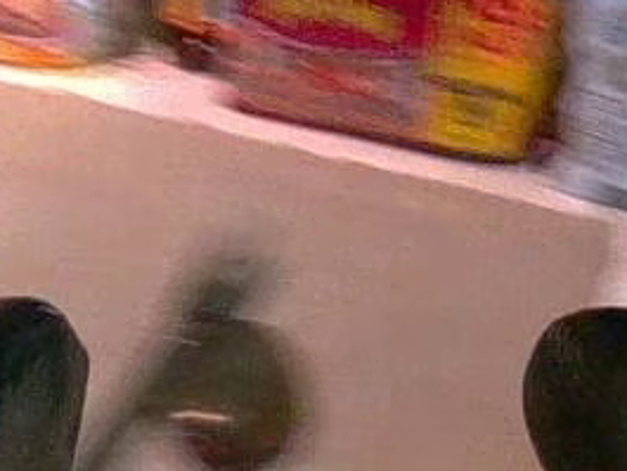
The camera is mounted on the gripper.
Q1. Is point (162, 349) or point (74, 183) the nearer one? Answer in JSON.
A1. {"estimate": "point (162, 349)"}

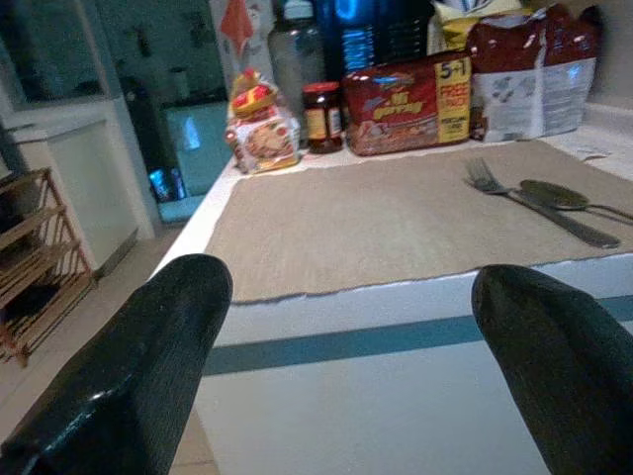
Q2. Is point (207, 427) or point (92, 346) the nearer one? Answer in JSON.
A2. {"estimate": "point (92, 346)"}

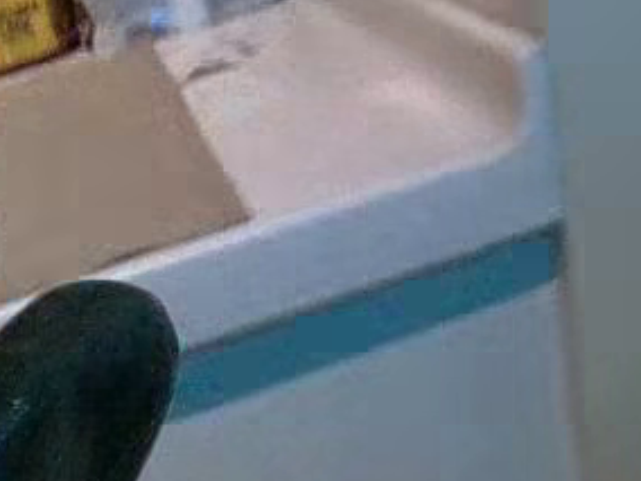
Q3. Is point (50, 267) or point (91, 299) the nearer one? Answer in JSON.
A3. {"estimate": "point (91, 299)"}

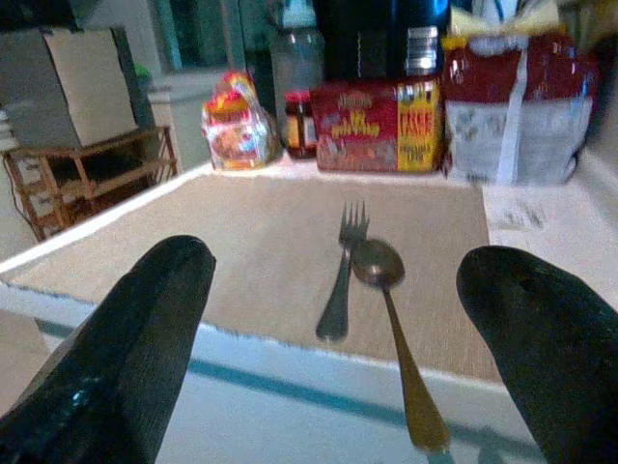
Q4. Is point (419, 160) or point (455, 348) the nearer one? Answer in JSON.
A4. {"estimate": "point (455, 348)"}

